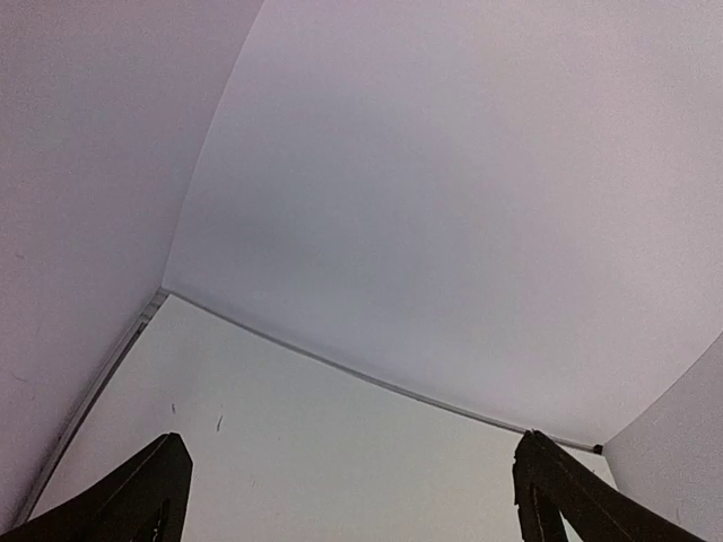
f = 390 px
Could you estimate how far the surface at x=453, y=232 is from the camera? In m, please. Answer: 0.526 m.
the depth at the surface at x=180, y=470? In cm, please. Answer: 8.8 cm.
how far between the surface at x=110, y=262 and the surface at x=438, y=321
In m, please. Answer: 0.482 m.
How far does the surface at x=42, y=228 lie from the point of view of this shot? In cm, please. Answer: 19.0 cm.
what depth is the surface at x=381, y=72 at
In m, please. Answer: 0.418 m.
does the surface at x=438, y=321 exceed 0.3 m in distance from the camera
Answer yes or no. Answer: Yes.
